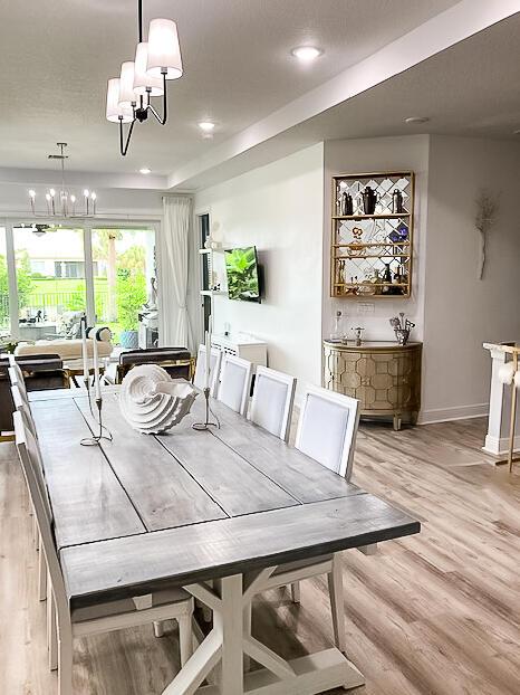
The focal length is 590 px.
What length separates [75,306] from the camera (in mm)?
8852

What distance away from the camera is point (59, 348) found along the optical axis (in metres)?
6.52

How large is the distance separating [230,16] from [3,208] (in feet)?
19.8

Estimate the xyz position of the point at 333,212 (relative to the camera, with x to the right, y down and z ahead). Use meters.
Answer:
(0.69, -1.27, 5.62)

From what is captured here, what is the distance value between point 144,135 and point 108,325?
3.78m

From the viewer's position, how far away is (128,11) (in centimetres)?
320

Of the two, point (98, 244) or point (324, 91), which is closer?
point (324, 91)

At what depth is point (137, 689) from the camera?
6.86ft

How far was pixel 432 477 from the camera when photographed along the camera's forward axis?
4191mm

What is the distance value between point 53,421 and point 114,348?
6.38m

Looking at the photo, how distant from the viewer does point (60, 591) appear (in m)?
1.80

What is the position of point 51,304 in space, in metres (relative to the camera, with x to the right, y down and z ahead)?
(-3.05, -0.63, 8.70)

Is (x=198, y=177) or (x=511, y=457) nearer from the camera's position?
(x=511, y=457)

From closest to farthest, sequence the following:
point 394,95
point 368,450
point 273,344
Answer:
point 394,95, point 368,450, point 273,344

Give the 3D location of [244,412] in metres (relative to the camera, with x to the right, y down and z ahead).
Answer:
(-0.08, 0.36, 3.25)

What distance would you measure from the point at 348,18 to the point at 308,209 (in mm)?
2716

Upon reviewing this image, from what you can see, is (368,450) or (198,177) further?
(198,177)

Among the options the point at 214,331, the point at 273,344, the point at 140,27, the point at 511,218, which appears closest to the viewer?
the point at 140,27

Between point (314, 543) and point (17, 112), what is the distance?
15.9 feet

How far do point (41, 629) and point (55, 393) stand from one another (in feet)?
5.05

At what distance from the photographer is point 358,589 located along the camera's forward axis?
2750mm

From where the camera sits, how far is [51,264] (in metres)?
8.66

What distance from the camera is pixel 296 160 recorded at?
20.0 feet
